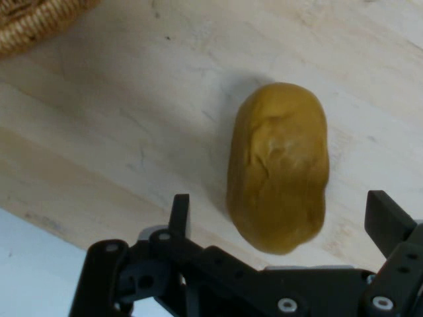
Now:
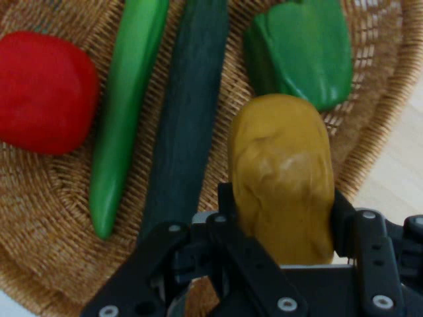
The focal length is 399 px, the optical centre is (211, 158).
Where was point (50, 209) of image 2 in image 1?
out of view
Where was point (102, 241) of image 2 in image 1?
out of view
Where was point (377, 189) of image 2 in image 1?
out of view
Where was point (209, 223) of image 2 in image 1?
on the gripper
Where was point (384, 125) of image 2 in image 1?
out of view
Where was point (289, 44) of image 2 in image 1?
out of view
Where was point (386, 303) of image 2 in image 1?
on the gripper
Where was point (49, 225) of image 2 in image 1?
out of view
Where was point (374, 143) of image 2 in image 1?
out of view
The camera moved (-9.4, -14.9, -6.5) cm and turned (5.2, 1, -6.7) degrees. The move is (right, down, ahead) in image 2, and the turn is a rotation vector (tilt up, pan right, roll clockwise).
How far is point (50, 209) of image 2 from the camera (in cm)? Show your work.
In image 1: out of view, so can't triangulate
Estimated depth ~ 28.5 cm
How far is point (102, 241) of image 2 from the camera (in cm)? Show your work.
In image 1: out of view, so can't triangulate
Estimated depth ~ 28.9 cm
